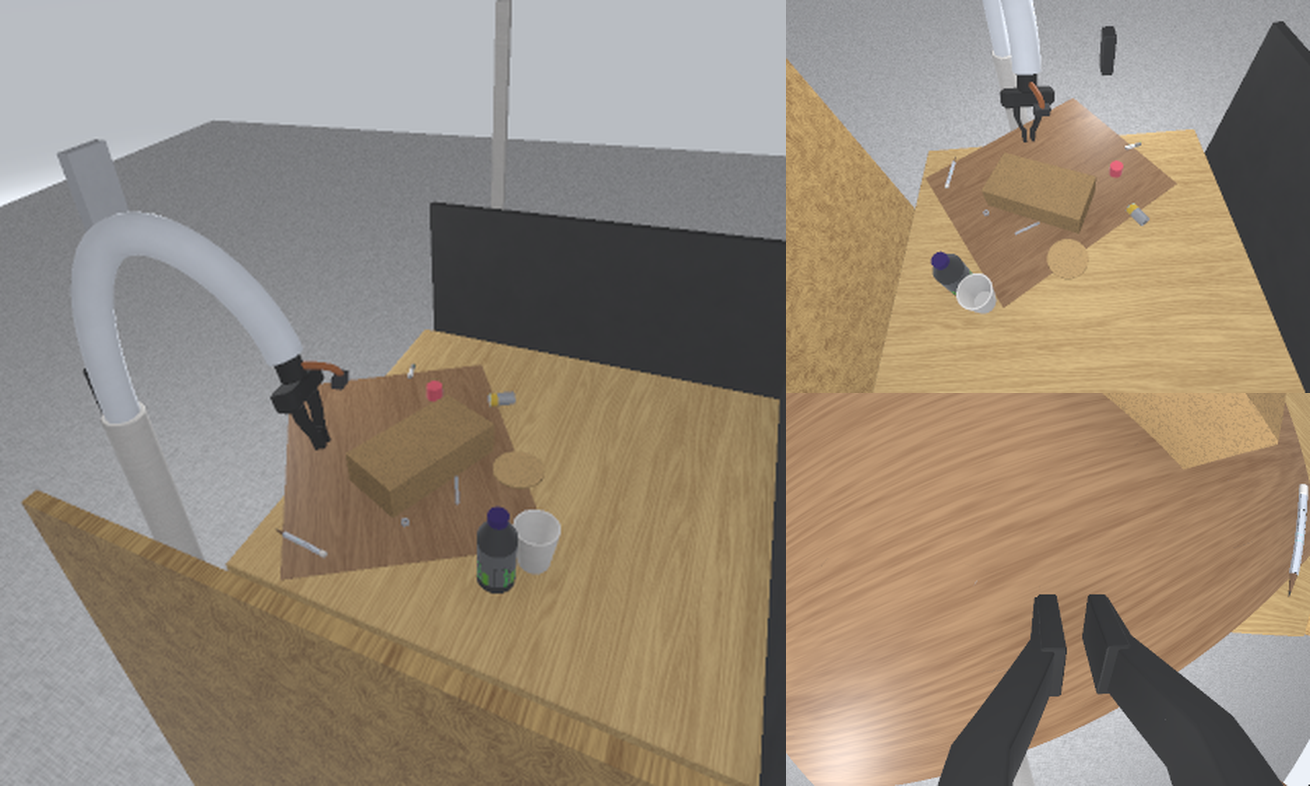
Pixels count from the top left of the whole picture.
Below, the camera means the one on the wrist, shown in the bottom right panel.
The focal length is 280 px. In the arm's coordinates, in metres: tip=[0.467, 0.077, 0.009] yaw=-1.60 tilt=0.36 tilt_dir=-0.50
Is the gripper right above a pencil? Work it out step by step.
Pencil: pixel (1299, 536)
Spot straight below the gripper: (1064, 612)
Error right in the picture ≈ 0.223 m
Error up in the picture ≈ 0.049 m
Picture right, in the arm's axes = (cos(yaw), sin(yaw)) = (cos(-1.60), sin(-1.60)) = (-0.029, -1.000)
Picture up, in the arm's axes = (-sin(yaw), cos(yaw)) = (1.000, -0.029)
Move = error right · picture right + error up · picture up = 0.223 · (-0.029, -1.000) + 0.049 · (1.000, -0.029) = (0.043, -0.224) m
Goal = tip + move = (0.467, 0.077) + (0.043, -0.224) = (0.510, -0.147) m
Length of the move = √(0.043² + (-0.224)²) = 0.228 m
Lined up (within 0.02 m)? 0.228 ≥ 0.02, so no
